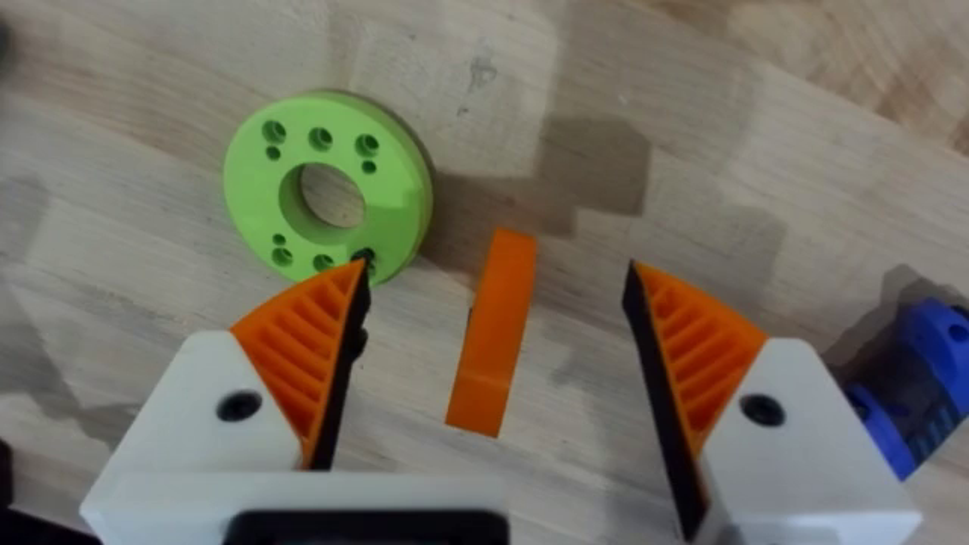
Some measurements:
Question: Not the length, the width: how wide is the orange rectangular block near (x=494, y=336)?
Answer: 20 mm

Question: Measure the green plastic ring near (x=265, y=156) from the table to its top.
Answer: 23 mm

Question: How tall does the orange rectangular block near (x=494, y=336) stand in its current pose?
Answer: 89 mm

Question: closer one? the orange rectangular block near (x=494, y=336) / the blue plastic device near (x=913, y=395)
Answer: the orange rectangular block

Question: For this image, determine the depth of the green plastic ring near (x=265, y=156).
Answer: 227 mm

